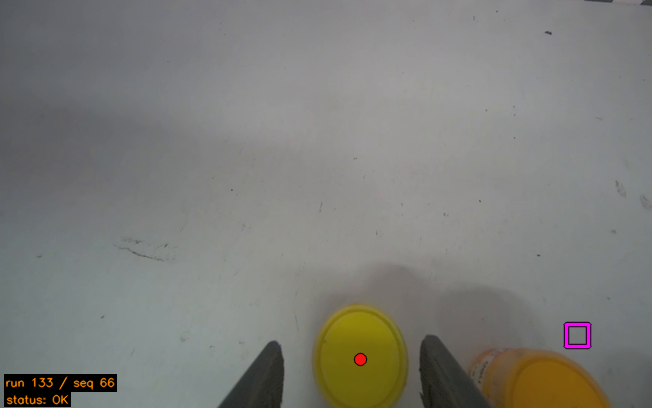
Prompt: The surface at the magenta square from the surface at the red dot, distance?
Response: approximately 0.112 m

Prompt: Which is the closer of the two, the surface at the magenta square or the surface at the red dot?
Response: the surface at the red dot

